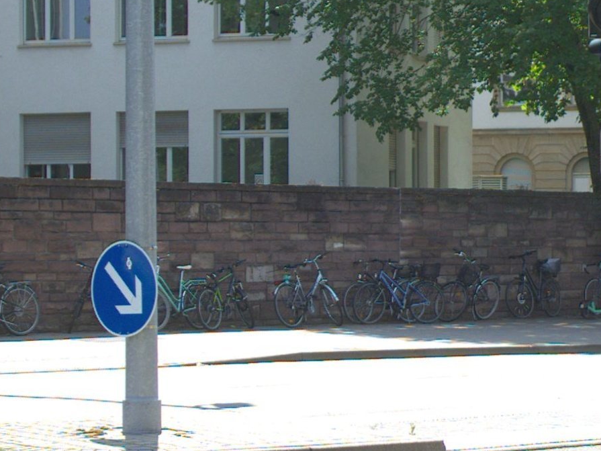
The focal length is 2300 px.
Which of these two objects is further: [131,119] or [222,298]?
[131,119]

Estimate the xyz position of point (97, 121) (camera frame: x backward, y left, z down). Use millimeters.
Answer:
(-51627, 4525, -2302)

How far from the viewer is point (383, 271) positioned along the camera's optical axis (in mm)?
38209

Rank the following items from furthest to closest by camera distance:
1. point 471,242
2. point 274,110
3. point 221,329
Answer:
point 274,110
point 471,242
point 221,329

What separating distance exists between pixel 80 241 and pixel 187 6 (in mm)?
17807

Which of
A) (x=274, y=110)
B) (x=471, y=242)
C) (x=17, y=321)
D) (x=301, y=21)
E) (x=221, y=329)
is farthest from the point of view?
(x=274, y=110)

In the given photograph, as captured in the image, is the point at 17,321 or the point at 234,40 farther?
the point at 234,40

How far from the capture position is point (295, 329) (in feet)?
120

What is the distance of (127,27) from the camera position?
51137mm

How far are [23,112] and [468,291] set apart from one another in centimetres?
1625

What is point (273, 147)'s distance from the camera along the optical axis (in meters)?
54.5

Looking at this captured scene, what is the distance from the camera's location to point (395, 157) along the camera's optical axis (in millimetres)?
50661

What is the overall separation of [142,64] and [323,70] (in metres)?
4.19

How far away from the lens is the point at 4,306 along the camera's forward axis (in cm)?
3280

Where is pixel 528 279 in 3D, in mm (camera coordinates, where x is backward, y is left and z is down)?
(-40780, -4048, 959)

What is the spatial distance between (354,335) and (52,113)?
18.7 m

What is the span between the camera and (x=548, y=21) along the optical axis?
39.4m

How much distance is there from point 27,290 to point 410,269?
811 centimetres

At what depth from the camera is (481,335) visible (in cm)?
3541

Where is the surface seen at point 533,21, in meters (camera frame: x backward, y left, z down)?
(-39.64, -4.02, -3.49)

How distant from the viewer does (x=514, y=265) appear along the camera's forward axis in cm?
4050

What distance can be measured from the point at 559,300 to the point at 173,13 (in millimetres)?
14257

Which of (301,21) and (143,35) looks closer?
(301,21)
